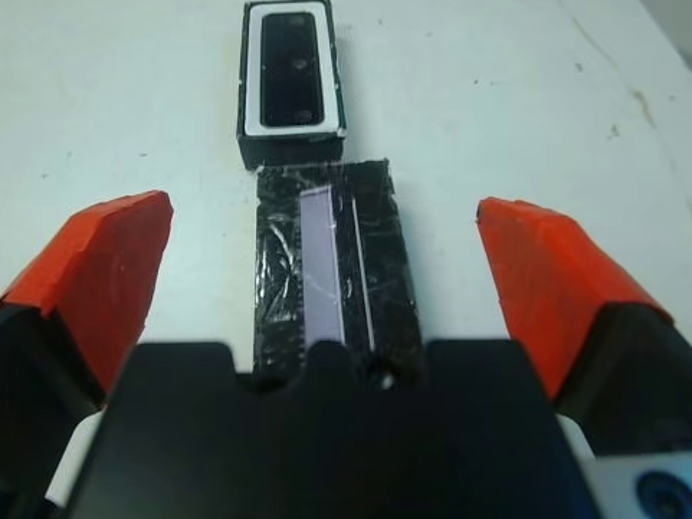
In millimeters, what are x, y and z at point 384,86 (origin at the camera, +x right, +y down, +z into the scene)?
(21, -92, 230)

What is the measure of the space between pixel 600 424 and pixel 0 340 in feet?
0.336

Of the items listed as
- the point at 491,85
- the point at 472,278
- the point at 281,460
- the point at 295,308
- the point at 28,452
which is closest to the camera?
the point at 281,460

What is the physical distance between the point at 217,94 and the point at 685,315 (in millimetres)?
233

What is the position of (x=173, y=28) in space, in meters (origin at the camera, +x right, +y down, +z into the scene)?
(-0.103, -0.139, 0.251)

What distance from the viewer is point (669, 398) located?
2.66 inches

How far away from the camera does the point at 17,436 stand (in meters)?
0.067

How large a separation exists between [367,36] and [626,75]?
0.144 metres

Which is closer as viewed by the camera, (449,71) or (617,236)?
(617,236)

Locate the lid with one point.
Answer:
(327, 260)

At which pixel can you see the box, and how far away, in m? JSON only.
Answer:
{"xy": [246, 99], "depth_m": 0.192}

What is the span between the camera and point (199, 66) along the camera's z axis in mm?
234

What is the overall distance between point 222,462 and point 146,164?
18.7 cm

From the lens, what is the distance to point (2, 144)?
0.669ft

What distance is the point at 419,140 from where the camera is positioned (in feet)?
0.695

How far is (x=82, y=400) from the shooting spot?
82 mm

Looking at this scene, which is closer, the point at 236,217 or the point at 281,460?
the point at 281,460

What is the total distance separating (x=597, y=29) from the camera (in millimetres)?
257

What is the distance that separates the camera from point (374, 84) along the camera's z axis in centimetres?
23.1
